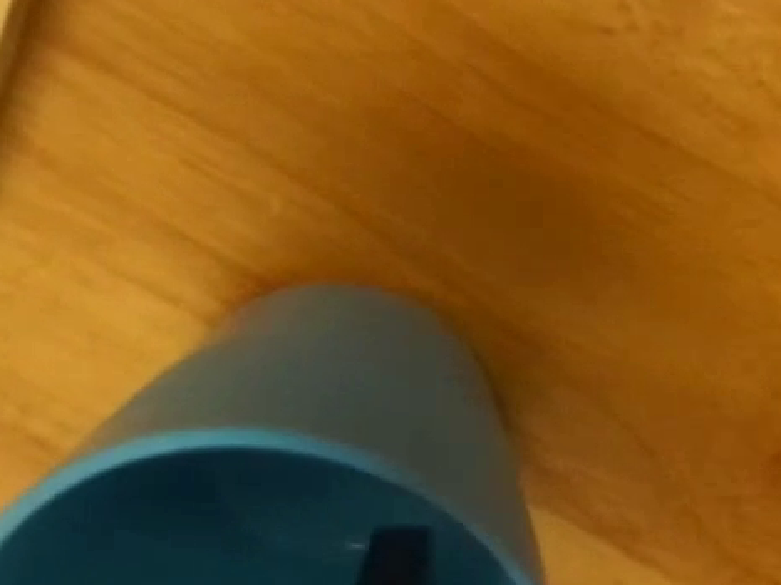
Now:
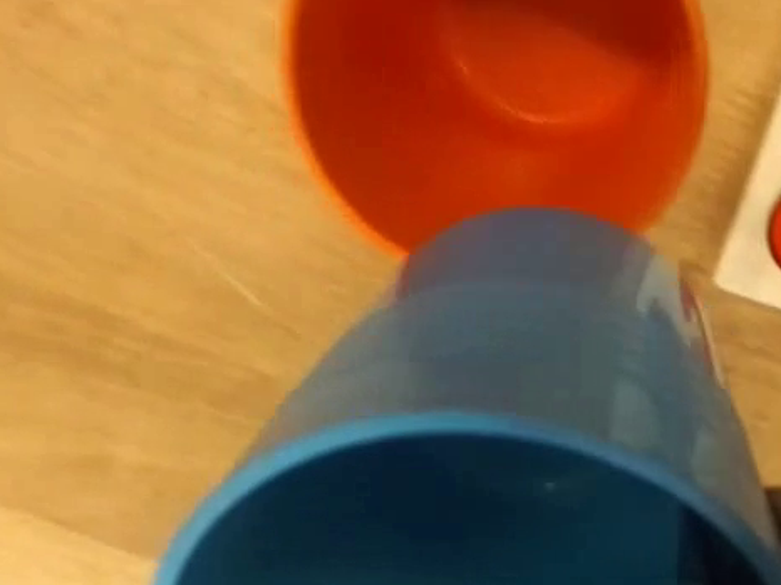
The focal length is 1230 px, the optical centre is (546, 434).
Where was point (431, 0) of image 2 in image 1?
out of view
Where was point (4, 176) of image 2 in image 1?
out of view
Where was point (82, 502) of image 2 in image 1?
out of view
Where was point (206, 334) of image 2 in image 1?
out of view
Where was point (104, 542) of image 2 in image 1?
out of view
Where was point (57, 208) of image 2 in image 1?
out of view
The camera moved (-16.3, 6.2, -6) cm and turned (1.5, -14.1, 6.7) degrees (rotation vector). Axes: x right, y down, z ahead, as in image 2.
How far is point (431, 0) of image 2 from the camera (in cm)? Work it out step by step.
In image 1: out of view, so can't triangulate
Depth ≈ 29.0 cm
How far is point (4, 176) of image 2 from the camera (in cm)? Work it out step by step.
In image 1: out of view, so can't triangulate
Depth ≈ 33.7 cm
